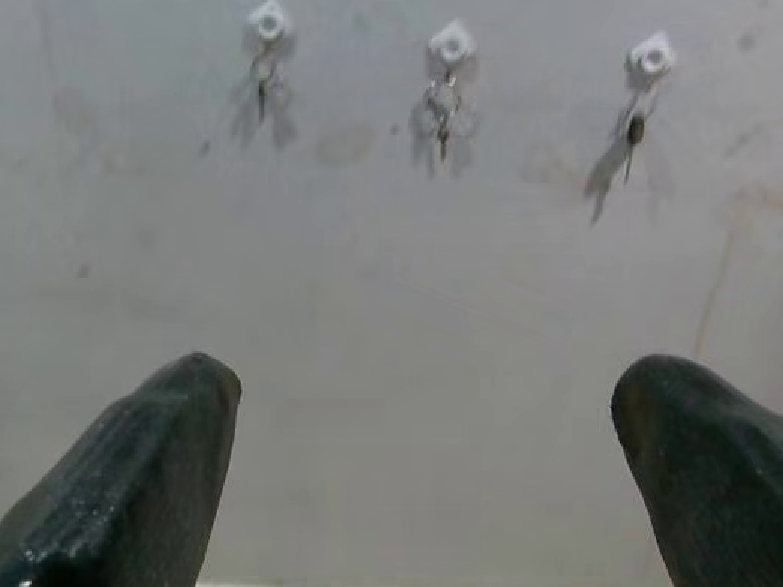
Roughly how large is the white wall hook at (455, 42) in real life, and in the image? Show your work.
Physical size ≈ 4.6 cm
Endpoints: (436, 58), (468, 33)
Apparent size = √((468 - 436)² + (58 - 33)²) = 41 px
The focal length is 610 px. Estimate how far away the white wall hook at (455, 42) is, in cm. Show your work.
Distance = focal length × physical size / apparent size = 610 × 4.6 / 41 = 68.4 cm
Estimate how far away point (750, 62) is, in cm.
71.2
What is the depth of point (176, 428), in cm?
7.4
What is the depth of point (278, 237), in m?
0.83
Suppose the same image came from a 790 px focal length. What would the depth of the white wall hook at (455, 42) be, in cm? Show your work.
Distance = focal length × physical size / apparent size = 790 × 4.6 / 41 = 88.6 cm
